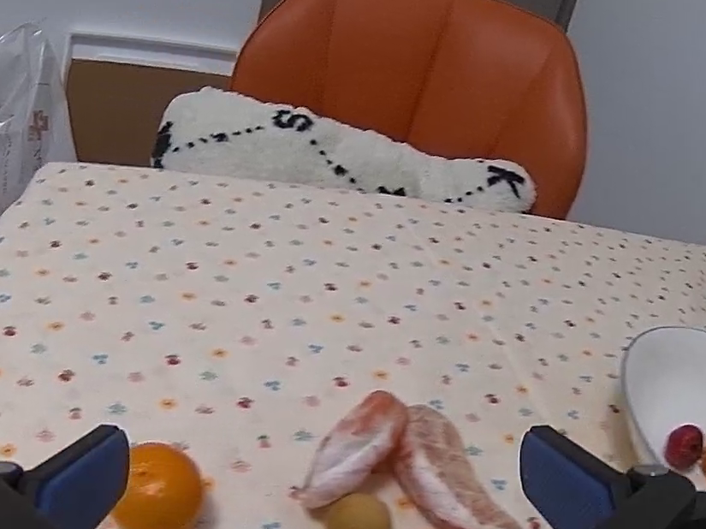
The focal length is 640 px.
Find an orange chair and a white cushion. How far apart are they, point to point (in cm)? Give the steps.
Orange chair: pixel (413, 69), depth: about 85.0 cm
White cushion: pixel (345, 155), depth: about 77.7 cm
Gap across the image: about 17.0 cm
Depth gap = 85.0 - 77.7 = 7.3 cm
Distance = sqrt(gap across the image^2 + depth gap^2) = sqrt(17.0^2 + 7.3^2) = 18.5 cm
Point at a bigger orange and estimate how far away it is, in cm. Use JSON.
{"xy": [158, 490], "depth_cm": 22.2}
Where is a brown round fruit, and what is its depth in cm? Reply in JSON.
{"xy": [358, 523], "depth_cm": 24.3}
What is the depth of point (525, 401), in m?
0.361
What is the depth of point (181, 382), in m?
0.312
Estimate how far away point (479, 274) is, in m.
0.475
